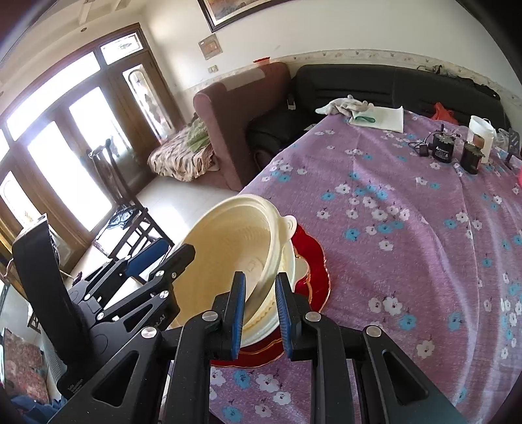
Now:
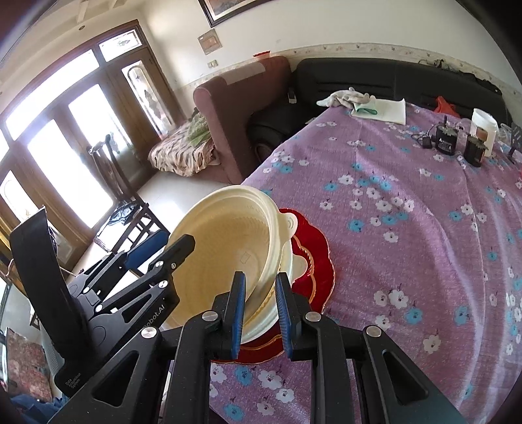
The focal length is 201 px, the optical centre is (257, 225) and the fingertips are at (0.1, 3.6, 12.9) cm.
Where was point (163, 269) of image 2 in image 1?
[164, 278]
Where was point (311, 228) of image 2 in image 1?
[308, 237]
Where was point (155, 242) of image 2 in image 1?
[156, 251]
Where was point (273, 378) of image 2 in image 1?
[270, 381]
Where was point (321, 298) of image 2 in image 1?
[317, 304]
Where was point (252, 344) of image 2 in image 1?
[250, 349]
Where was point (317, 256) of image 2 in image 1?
[313, 264]
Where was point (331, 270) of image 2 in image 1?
[326, 279]
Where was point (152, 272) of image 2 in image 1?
[153, 282]
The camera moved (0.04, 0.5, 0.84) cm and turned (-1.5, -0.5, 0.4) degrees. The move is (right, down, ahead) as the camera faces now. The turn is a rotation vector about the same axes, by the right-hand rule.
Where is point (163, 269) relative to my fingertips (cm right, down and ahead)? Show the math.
Same point in image 1: (164, 278)
Lens distortion: too large to triangulate
Depth by eye: about 13.7 cm
Right of the camera: about -7.1 cm
Down from the camera: about 3.3 cm
From the fingertips = (right, down, depth) - fingertips = (-7.1, 3.3, 13.7) - (0.1, 3.6, 12.9) = (-7.2, -0.3, 0.8) cm
Would closing now pinch that exact spot? no
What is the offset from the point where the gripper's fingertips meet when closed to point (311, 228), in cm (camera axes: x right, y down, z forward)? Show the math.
Same point in image 1: (308, 237)
Lens distortion: small
Corrected for the turn = (308, 237) rotated by (1.5, 0.5, -0.4) degrees = (310, 231)
Disparity in y = 231 - 228 = 3 px, too small to triangulate
Depth by eye: about 23.1 cm
Right of the camera: about 6.4 cm
Down from the camera: about 0.3 cm
From the fingertips = (right, down, depth) - fingertips = (6.4, 0.3, 23.1) - (0.1, 3.6, 12.9) = (6.3, -3.3, 10.2) cm
Would closing now pinch that exact spot? no
